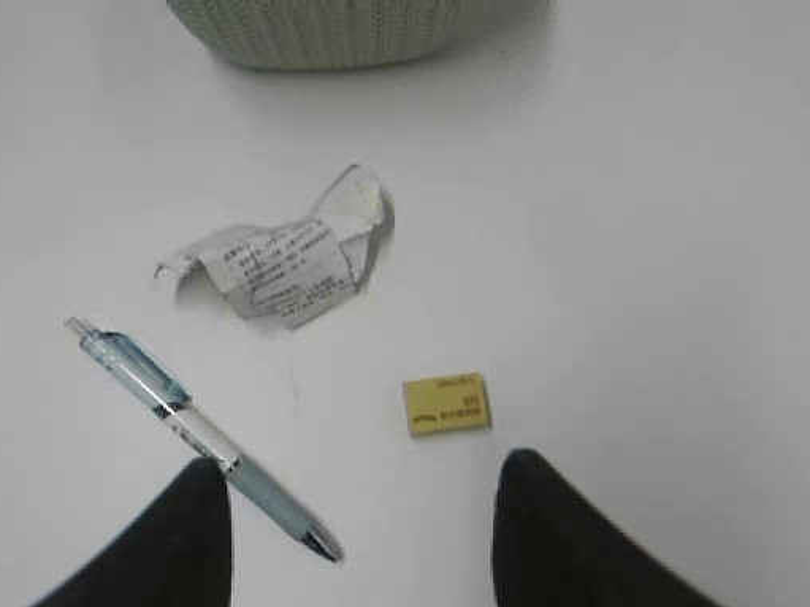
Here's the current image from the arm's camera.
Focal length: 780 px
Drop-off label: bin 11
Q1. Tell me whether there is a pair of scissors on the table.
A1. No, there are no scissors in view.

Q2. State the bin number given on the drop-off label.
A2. Bin 11

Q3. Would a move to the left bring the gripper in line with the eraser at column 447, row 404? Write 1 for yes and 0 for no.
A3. 0

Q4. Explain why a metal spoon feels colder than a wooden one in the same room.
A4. Metal conducts heat away from your hand faster than wood does.

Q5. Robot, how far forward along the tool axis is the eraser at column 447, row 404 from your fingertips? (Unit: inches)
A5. The eraser at column 447, row 404 is 6.7 inches ahead.

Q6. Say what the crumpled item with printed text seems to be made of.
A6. Thin paper

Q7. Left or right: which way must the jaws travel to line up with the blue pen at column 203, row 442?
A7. That's left.

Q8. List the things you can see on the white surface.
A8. A pen, crumpled paper, a small yellow block, and a grey woven-look container

